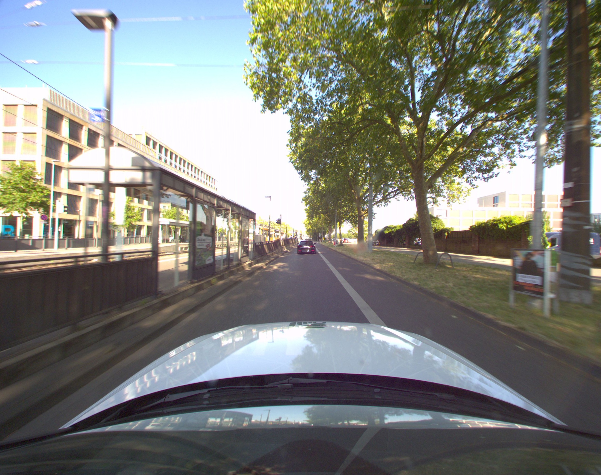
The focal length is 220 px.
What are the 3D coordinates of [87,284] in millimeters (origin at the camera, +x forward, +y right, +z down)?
(3064, -2956, 642)

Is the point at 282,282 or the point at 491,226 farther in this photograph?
the point at 491,226

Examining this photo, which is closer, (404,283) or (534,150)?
(534,150)

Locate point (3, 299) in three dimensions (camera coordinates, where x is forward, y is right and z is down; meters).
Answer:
(2.21, -2.96, 0.61)

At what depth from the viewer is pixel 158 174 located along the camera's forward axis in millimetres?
4531

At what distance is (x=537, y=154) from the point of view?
444 centimetres

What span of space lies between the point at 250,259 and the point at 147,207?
50942mm

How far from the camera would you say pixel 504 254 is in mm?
17421

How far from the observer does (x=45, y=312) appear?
257 centimetres

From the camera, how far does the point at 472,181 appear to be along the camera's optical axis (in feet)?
56.9

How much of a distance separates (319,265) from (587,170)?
31.2 ft

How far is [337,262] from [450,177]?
16.4 meters

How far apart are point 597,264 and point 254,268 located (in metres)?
17.7

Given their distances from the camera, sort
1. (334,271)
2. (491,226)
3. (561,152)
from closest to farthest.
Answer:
(561,152), (334,271), (491,226)

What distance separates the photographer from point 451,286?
254 inches

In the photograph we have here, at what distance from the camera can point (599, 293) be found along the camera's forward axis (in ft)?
19.4

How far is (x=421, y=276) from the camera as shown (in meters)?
7.84

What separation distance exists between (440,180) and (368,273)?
63.6ft

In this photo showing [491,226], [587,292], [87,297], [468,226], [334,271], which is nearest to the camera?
[87,297]

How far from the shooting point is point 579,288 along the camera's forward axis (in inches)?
256

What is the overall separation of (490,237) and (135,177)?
77.9 ft

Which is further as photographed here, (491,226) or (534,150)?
(491,226)

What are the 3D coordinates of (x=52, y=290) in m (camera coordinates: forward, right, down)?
(2.67, -2.99, 0.64)
